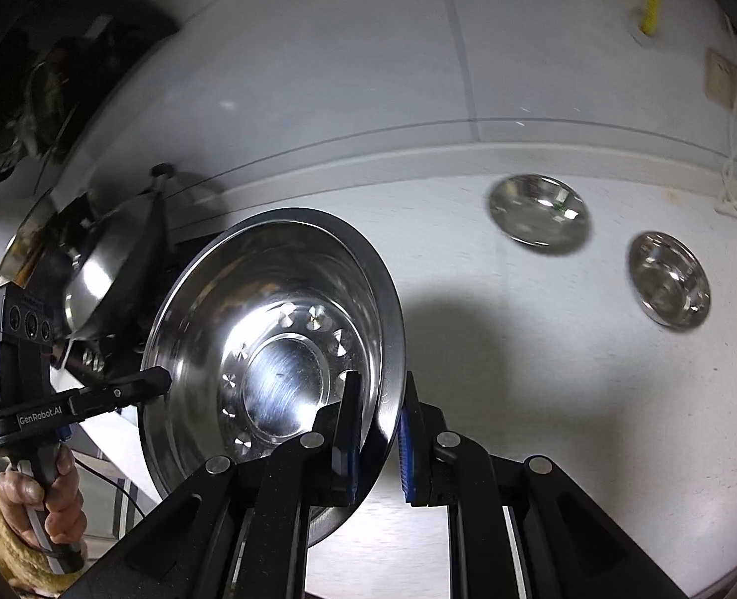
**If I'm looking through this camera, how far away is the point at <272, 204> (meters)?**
0.545 m

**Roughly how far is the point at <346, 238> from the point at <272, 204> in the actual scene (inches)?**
18.5 in

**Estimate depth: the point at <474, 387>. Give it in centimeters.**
26.2 cm

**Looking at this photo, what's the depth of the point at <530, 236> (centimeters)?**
30.2 cm

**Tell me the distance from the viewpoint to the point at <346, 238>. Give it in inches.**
5.3 in

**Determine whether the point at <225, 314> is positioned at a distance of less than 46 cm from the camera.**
yes

